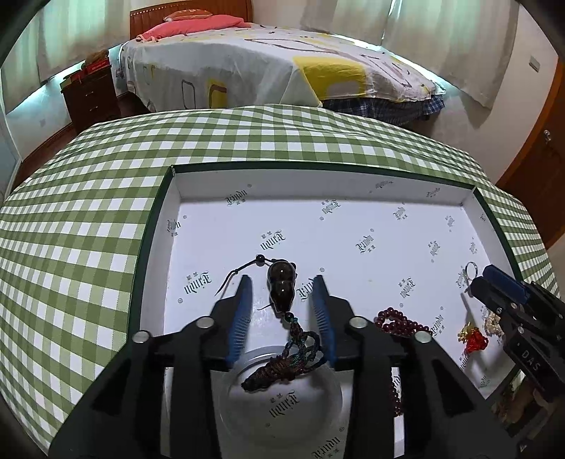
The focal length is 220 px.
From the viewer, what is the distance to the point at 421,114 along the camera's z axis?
0.947 m

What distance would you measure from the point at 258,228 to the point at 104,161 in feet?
0.703

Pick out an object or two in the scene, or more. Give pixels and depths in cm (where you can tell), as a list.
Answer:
- shallow white-lined box [317,176]: 16.4 cm
- ring [471,270]
- dark gourd pendant [280,286]: 12.2 cm
- clear round dish [282,405]

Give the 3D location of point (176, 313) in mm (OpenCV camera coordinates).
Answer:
(-65, 52, 114)

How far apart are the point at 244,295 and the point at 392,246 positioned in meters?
0.126

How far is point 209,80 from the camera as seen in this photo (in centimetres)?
42.6

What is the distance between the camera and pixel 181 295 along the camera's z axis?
4.79 inches

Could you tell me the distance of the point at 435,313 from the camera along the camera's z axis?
5.14 inches

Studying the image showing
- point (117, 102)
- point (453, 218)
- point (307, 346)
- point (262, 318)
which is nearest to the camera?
point (307, 346)

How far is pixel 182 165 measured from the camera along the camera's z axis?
0.143m

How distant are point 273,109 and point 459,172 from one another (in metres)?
0.314

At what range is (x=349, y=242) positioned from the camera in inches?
6.29

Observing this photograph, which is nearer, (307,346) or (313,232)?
(307,346)

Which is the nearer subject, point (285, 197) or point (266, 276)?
point (266, 276)

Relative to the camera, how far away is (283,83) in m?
0.306

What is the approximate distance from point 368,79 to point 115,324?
1.935 feet

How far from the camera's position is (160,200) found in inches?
4.92

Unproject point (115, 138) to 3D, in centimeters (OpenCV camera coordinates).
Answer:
(-22.7, -12.2, 21.2)
